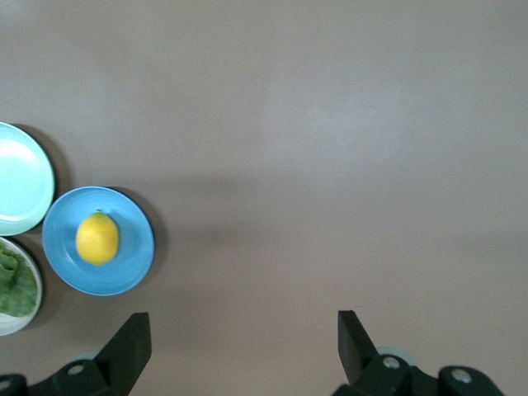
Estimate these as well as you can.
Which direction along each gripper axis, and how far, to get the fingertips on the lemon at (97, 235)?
Left: 25.8 cm, then down: 3.9 cm, then forward: 35.0 cm
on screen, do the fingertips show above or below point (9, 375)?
Above
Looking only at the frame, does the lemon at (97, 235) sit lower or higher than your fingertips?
Higher
